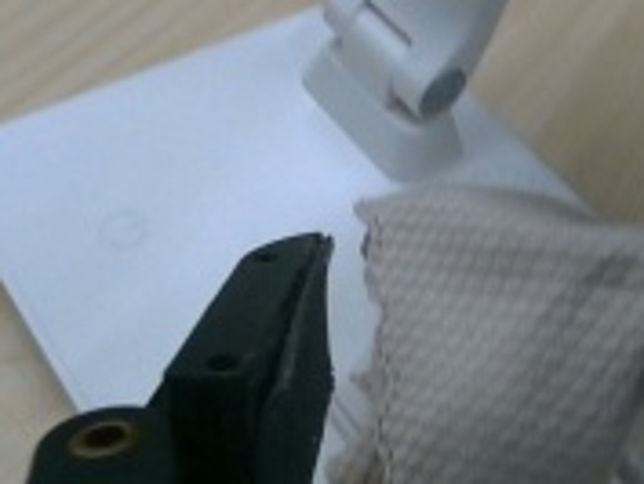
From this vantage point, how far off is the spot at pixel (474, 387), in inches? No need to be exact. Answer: Looks like 5 inches.
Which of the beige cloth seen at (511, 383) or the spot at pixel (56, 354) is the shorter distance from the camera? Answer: The beige cloth seen at (511, 383), I think.
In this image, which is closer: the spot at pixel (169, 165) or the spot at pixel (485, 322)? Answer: The spot at pixel (485, 322) is nearer the lens.
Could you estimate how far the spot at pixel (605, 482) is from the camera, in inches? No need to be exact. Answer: Around 5 inches.
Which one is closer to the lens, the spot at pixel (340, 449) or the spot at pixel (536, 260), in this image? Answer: I'd say the spot at pixel (536, 260).
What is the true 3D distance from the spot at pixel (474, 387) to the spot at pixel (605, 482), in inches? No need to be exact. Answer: Estimated: 1 inch.
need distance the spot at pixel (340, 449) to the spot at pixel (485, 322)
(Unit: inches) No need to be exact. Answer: Looks like 2 inches.
